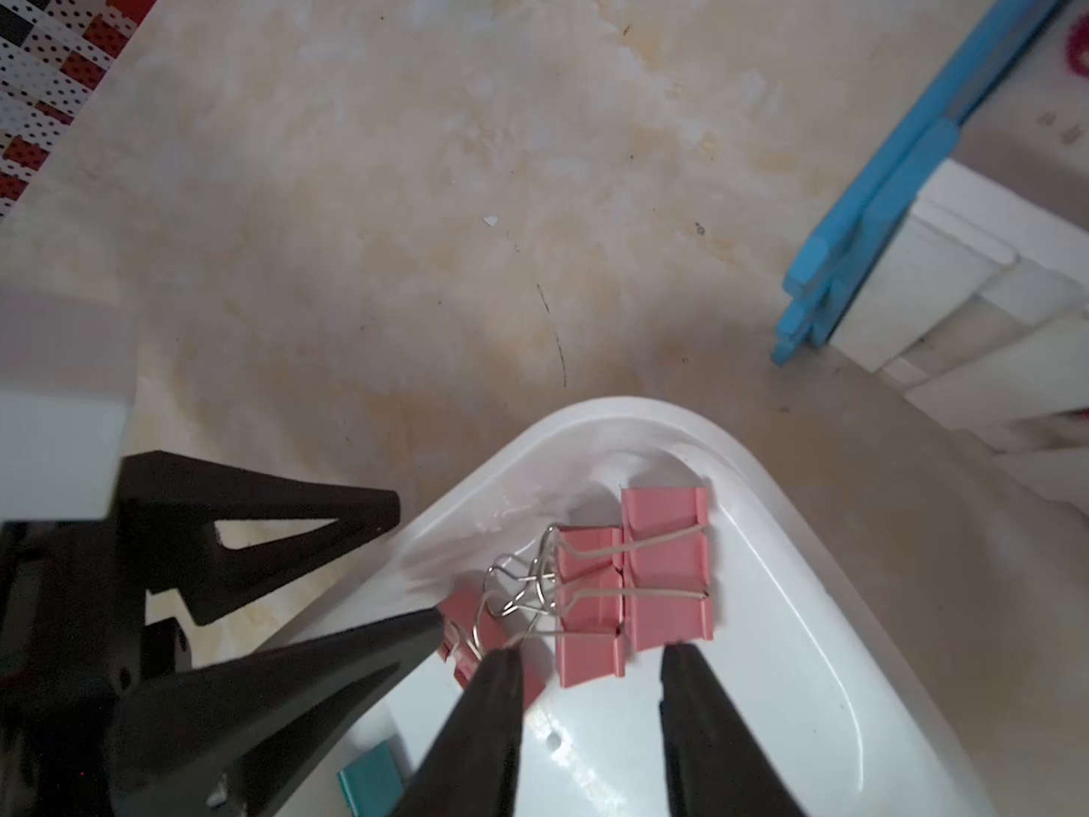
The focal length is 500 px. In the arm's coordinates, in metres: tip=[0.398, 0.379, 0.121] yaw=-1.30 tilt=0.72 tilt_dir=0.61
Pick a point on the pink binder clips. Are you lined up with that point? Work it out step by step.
Pink binder clips: at (627, 581)
Where the gripper would land, going straight down: (657, 608)
Error right in the image: about -0.010 m
Error up in the image: about 0.008 m
Image right, in the arm's axes = (cos(yaw), sin(yaw)) = (cos(-1.30), sin(-1.30)) = (0.267, -0.964)
Image up, in the arm's axes = (-sin(yaw), cos(yaw)) = (0.964, 0.267)
Move = error right * image right + error up * image up = -0.010 * (0.267, -0.964) + 0.008 * (0.964, 0.267) = (0.005, 0.012) m
Target = tip + move = (0.398, 0.379) + (0.005, 0.012) = (0.403, 0.391) m
Distance to move = sqrt(0.005^2 + 0.012^2) = 0.013 m
Lined up (within 0.02 m)? 0.013 < 0.02, so yes
